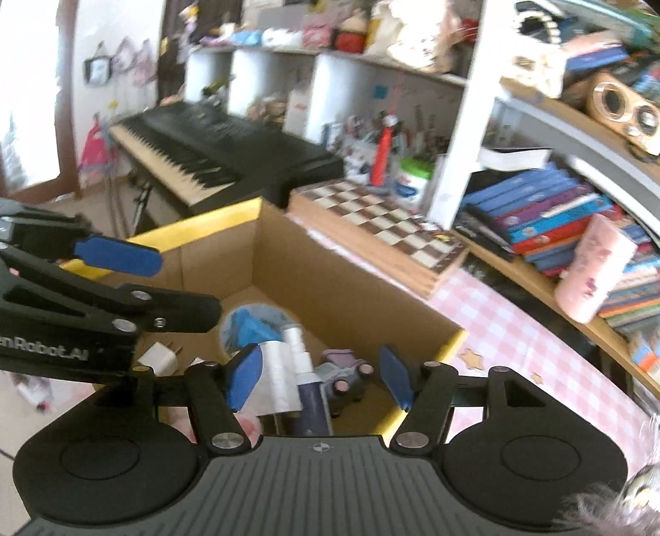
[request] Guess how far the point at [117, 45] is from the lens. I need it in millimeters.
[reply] 1396
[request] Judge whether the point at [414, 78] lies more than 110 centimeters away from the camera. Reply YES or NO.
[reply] NO
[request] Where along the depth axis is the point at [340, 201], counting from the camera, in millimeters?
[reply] 517
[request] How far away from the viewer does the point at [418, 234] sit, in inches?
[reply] 18.6
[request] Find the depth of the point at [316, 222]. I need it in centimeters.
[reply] 50.3
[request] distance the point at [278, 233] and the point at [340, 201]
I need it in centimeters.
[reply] 23.1
